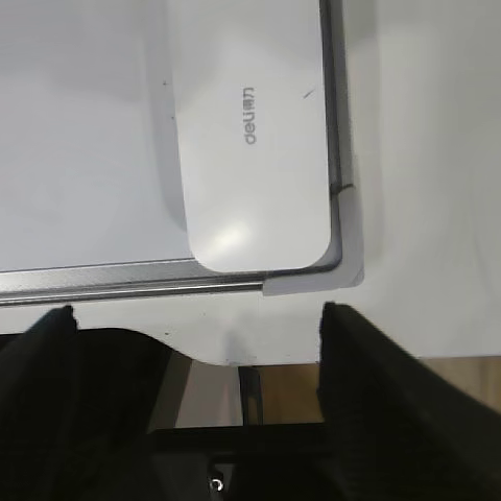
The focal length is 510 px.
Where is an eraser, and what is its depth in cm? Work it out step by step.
Pixel: (257, 157)
Opposite edges: (177, 137), (326, 131)
Size in the image = sqrt((326 - 177)^2 + (137 - 131)^2) = 149 px
Actual size: about 6.1 cm
Distance from the camera = focal length * actual size / size in the image = 510 * 6.1 / 149 = 20.9 cm
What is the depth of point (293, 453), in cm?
29.3
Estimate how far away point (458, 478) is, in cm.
6.6
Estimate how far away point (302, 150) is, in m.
0.210
